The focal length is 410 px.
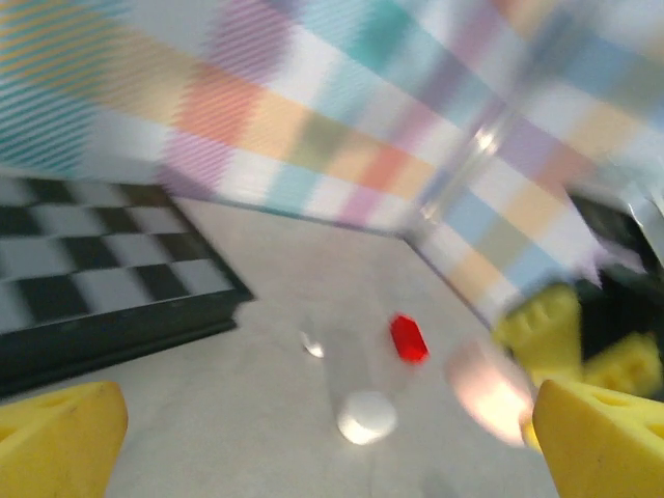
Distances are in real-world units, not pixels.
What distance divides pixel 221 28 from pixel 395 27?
25.5 centimetres

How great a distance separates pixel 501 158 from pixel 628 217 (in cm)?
73.6

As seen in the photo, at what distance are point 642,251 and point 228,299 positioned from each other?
292 mm

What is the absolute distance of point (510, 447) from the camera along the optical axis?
48.4 cm

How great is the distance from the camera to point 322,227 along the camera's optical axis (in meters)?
0.709

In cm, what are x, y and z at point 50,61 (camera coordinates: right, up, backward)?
(-26.6, 18.2, -38.8)

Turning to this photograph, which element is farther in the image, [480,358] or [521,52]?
[521,52]

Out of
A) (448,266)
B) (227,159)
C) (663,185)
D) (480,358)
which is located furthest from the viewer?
(448,266)

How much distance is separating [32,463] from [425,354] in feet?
1.574

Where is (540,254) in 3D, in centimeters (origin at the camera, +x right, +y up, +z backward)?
(41.0, -0.8, -77.7)

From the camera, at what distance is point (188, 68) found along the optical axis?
460 millimetres

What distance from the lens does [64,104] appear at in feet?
1.367

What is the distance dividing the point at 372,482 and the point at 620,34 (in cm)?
83.4

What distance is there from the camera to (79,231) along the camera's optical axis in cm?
32.3

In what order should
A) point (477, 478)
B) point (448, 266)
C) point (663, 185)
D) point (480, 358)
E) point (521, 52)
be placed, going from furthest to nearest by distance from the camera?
1. point (448, 266)
2. point (521, 52)
3. point (477, 478)
4. point (480, 358)
5. point (663, 185)

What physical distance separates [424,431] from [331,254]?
301 millimetres

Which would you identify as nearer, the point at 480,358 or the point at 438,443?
the point at 480,358

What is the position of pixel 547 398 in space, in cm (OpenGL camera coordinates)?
(4.8, -3.2, -8.8)

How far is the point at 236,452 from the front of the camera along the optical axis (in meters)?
0.291

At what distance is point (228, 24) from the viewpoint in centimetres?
45.3

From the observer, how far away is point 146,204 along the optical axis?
0.404 m

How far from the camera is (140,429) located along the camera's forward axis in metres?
0.269

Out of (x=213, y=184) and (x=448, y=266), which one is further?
(x=448, y=266)
